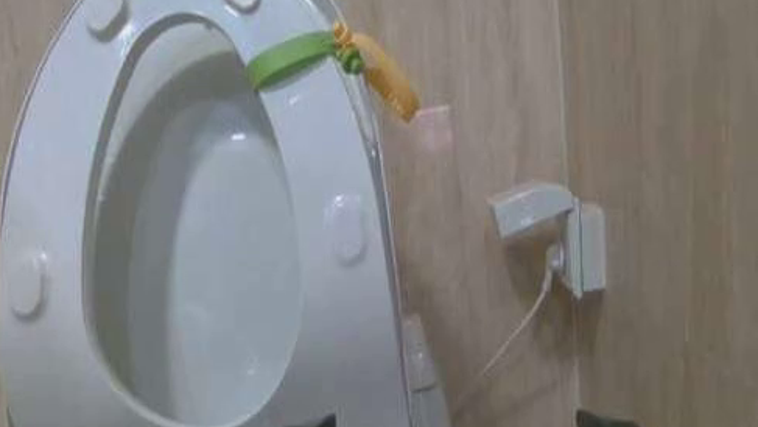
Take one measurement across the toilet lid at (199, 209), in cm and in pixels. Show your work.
Real size ≈ 36.5 cm
Edges: (0, 235), (381, 186)
Size in the image = sqrt((381 - 0)^2 + (235 - 186)^2) = 384 px
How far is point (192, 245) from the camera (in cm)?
56.6
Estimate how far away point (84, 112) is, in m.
0.49
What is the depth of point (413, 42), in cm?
82.5
